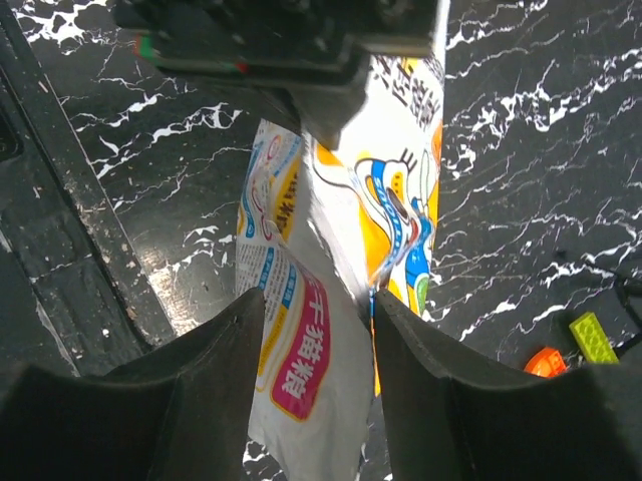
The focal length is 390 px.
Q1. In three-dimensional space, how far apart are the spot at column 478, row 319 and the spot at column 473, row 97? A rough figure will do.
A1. about 267 millimetres

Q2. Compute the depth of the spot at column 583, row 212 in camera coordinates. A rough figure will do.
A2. about 505 millimetres

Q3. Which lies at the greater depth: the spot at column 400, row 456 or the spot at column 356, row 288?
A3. the spot at column 356, row 288

